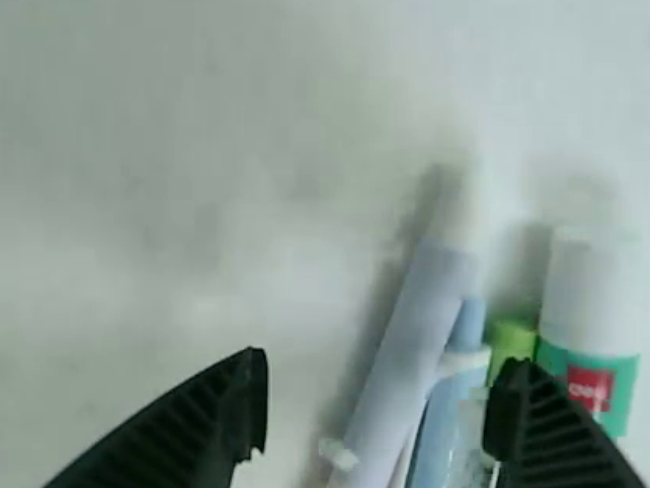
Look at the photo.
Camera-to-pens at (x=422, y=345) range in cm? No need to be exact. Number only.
20
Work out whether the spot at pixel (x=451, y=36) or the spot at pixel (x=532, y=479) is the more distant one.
spot at pixel (x=451, y=36)
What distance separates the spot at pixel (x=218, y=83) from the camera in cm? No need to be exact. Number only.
20
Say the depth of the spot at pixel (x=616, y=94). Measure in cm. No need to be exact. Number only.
21
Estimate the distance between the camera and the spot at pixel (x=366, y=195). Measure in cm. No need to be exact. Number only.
21
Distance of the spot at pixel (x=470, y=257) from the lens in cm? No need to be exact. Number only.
20
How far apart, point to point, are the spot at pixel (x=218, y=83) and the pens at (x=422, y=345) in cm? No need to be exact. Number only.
9
